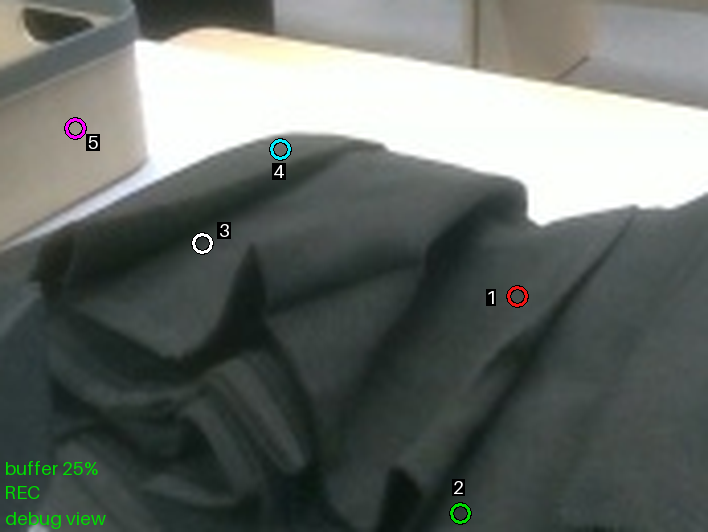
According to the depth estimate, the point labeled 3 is 32cm from the camera.
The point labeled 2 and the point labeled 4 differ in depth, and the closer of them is the point labeled 2.
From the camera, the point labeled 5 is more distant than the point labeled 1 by 16cm.
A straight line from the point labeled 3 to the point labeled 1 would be 11cm long.
